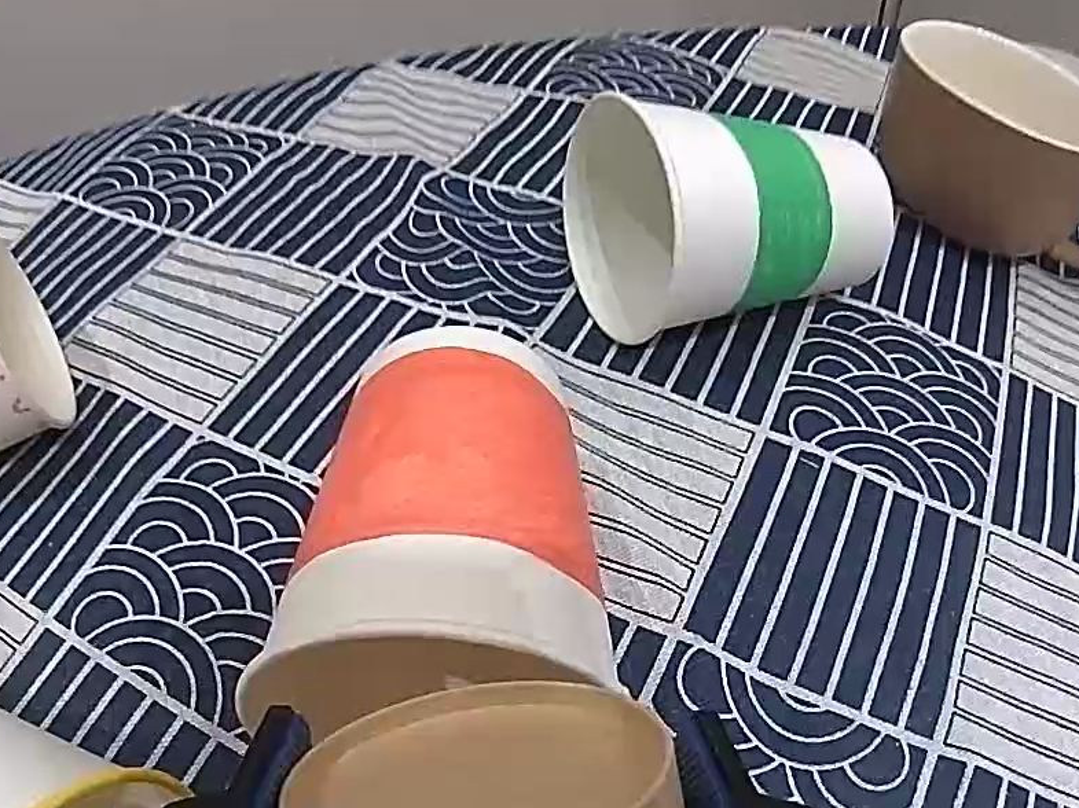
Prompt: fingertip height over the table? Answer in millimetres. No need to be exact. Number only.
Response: 64

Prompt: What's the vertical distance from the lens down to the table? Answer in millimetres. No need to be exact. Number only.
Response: 192

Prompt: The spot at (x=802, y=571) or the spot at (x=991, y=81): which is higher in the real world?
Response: spot at (x=991, y=81)

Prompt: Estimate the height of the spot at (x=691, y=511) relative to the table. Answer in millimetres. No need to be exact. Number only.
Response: 0

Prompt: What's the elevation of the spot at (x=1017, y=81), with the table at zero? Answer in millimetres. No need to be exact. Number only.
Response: 57

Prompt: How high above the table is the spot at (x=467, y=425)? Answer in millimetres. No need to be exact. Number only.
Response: 60

